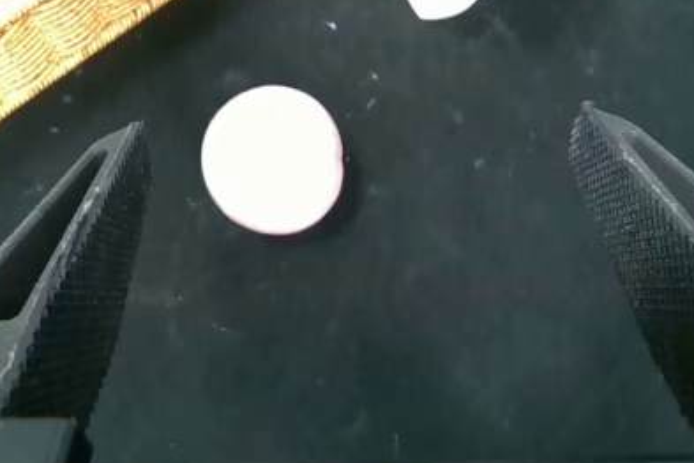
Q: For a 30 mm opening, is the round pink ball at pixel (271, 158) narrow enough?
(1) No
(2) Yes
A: (1)
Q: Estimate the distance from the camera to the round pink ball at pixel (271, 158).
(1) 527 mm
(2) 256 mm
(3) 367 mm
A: (2)
